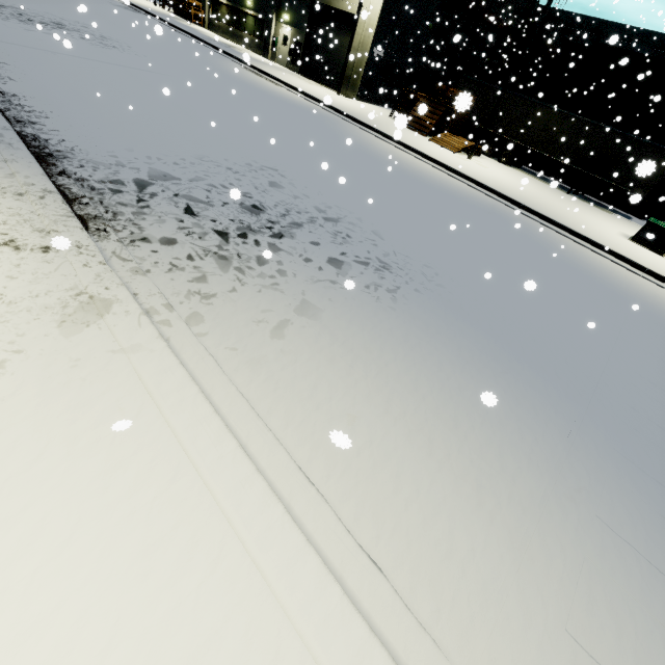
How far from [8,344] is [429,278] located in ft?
20.6

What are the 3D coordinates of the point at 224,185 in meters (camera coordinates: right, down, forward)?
(-2.35, -3.21, 7.26)

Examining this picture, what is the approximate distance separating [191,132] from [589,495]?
1148 cm

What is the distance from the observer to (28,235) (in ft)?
12.8

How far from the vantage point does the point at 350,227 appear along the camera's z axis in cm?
755

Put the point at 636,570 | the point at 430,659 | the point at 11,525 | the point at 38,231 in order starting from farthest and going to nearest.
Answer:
the point at 38,231
the point at 636,570
the point at 430,659
the point at 11,525

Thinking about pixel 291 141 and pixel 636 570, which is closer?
pixel 636 570

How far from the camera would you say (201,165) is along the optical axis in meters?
7.68

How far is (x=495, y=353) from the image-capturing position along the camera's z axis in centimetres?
543

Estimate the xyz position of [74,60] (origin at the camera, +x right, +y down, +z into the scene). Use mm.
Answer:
(-8712, -9168, 11219)

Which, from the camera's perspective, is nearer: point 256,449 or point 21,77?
point 256,449

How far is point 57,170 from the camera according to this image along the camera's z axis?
218 inches

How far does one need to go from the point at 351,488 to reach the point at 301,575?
0.95m

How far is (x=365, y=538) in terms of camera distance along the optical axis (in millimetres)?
2779

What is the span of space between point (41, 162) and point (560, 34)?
150ft

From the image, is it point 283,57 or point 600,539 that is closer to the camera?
point 600,539

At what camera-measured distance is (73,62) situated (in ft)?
36.0

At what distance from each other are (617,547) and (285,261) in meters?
5.53

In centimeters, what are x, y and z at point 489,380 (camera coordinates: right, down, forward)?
(230, 70, 485)

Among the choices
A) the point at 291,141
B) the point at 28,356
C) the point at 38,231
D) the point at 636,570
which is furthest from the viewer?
the point at 291,141

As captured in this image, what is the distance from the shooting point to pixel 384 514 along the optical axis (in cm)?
297

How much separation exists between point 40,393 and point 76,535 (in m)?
1.21

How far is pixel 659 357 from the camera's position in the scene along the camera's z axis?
7.17 m
